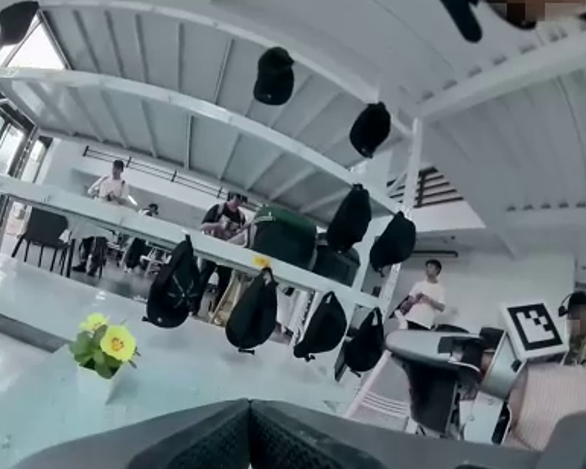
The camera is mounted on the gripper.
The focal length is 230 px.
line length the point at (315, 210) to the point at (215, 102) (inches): 34
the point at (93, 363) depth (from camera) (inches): 9
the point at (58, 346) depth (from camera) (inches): 15
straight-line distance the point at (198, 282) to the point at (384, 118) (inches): 37
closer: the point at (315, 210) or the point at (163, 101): point at (163, 101)
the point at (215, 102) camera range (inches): 49
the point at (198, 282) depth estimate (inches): 24
